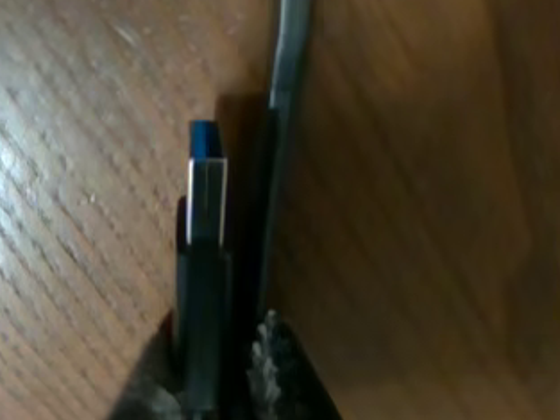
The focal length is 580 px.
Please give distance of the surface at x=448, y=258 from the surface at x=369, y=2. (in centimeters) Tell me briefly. I'd say 4.2 cm.
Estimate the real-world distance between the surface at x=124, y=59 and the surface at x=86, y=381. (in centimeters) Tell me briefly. Somewhere around 5.6 cm.
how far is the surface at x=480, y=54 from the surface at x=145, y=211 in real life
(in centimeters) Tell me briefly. I'd say 5.3 cm.
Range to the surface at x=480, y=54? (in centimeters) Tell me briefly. Approximately 8.4 cm.
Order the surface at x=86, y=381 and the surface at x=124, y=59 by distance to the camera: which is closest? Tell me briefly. The surface at x=124, y=59 is closer.
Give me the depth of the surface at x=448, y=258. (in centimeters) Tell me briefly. Around 9.7 cm.
